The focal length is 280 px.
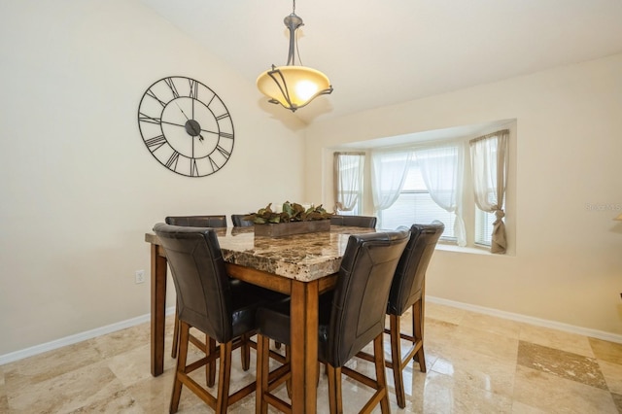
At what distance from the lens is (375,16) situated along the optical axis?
2334mm

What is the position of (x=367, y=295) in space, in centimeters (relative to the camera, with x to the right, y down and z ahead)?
(23, 36, 114)

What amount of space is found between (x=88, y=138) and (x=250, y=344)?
2.15m

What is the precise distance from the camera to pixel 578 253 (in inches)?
95.0

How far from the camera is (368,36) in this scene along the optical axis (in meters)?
2.55

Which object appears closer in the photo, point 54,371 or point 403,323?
point 54,371

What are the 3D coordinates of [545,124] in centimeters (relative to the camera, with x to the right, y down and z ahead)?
(213, -74, 253)

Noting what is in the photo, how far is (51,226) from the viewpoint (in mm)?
2188

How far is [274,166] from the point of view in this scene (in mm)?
3895

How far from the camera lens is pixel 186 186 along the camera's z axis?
2967mm

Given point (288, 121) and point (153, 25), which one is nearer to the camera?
point (153, 25)

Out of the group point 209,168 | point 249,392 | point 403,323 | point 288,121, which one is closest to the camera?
point 249,392

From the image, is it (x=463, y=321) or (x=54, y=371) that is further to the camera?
(x=463, y=321)

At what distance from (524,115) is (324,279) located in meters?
2.74

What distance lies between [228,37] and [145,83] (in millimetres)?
972

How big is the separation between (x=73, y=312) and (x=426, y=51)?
12.5ft

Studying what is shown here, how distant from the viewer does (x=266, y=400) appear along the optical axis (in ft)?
4.15

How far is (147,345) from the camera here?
224 centimetres

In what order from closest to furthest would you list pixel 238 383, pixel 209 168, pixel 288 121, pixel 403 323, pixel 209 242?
1. pixel 209 242
2. pixel 238 383
3. pixel 403 323
4. pixel 209 168
5. pixel 288 121

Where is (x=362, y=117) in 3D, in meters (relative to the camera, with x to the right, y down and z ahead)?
(0.69, -1.20, 3.72)

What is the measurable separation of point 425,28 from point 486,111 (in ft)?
3.53

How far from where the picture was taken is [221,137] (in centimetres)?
326

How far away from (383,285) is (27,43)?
3015 mm
